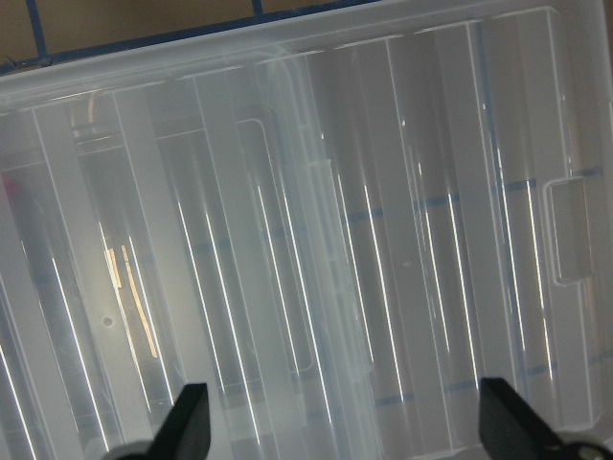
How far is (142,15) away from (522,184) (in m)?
0.42

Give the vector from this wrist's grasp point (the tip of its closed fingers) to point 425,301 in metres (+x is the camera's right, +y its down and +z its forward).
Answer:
(0.083, 0.000, 0.201)

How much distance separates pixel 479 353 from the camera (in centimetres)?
36.8

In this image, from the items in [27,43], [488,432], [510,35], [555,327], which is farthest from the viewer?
[27,43]

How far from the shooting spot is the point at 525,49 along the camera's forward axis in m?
0.33

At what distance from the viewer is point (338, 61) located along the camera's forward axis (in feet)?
1.08

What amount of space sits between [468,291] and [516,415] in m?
0.25

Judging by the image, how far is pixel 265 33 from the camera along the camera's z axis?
0.32 meters

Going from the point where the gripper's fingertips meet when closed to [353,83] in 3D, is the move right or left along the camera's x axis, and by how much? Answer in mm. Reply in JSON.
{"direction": "right", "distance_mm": 22}

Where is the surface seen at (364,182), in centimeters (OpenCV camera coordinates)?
(4.3, -3.7, 34.7)

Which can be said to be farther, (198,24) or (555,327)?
(198,24)

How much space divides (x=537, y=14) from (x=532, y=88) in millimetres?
52

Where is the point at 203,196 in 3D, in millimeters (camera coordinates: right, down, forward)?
(-81, -26, 345)

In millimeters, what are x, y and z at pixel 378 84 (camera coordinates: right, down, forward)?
(53, -109, 334)

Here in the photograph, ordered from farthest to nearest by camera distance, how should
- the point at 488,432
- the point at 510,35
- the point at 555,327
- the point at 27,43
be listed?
the point at 27,43 > the point at 555,327 > the point at 510,35 > the point at 488,432

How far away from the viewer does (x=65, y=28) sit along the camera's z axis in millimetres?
480

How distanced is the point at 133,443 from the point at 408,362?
0.24 meters

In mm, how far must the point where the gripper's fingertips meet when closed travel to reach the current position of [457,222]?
227

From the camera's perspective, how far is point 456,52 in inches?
13.02

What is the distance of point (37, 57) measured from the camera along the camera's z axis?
48.4 centimetres

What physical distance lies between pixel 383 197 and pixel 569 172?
14.3 centimetres

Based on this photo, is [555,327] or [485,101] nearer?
[485,101]

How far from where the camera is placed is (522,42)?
32.9 centimetres

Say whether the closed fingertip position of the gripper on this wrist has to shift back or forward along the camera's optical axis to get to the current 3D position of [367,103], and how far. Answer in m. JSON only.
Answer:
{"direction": "forward", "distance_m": 0.176}

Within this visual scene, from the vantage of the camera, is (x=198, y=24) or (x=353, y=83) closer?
(x=353, y=83)

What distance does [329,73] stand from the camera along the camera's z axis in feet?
1.09

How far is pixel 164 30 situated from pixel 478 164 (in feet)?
1.19
